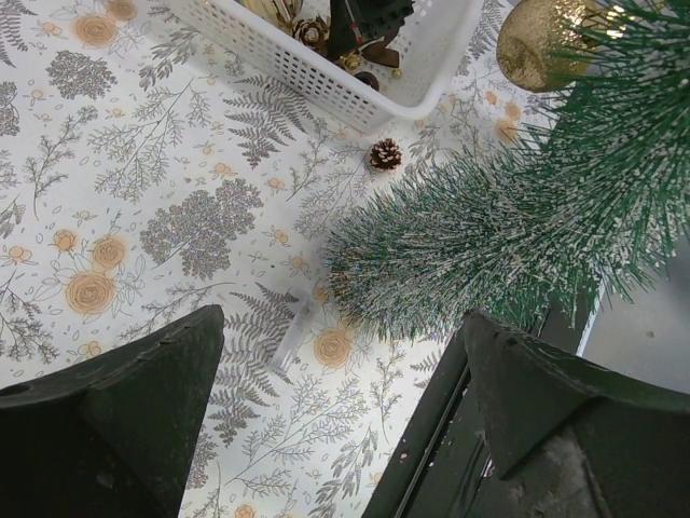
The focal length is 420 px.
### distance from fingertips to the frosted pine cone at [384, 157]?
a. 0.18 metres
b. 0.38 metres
b

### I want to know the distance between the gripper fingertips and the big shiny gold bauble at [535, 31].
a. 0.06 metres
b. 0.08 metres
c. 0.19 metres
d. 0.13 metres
d

